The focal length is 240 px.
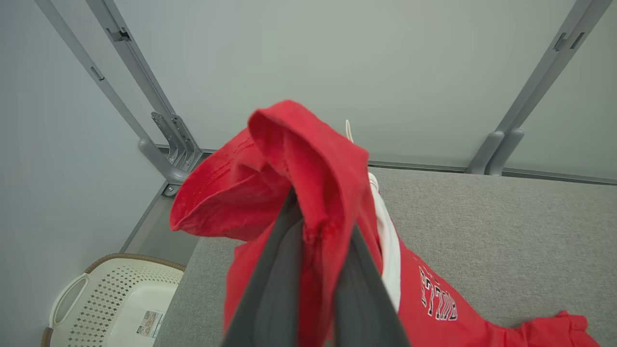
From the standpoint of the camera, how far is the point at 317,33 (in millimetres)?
466

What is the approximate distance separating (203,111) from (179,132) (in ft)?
0.501

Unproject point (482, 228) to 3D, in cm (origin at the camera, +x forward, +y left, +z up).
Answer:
(29.9, -22.8, -8.2)

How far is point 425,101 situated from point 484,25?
0.180 metres

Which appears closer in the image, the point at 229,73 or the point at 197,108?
the point at 229,73

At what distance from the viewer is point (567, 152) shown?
62.7cm

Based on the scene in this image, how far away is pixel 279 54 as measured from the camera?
507 mm

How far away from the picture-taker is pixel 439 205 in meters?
0.328

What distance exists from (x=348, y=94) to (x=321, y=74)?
0.267 ft

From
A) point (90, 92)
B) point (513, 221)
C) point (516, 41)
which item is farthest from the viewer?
point (90, 92)

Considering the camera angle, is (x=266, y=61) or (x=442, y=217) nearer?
(x=442, y=217)

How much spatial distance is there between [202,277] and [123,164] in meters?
0.520

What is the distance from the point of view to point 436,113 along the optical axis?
1.900 ft

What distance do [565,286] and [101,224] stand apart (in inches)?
34.65

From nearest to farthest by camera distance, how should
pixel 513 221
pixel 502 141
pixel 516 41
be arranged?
pixel 513 221 < pixel 516 41 < pixel 502 141

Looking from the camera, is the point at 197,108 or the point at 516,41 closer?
the point at 516,41

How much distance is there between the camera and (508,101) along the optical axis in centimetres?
53.6

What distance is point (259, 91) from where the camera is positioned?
0.585 m

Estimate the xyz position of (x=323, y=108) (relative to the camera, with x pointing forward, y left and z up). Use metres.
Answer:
(0.602, -0.041, 0.149)

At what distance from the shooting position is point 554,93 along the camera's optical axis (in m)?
0.510

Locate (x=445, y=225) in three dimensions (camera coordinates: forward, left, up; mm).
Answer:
(305, -181, -78)

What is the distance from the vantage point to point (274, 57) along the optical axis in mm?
514

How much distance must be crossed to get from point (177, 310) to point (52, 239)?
43.2cm
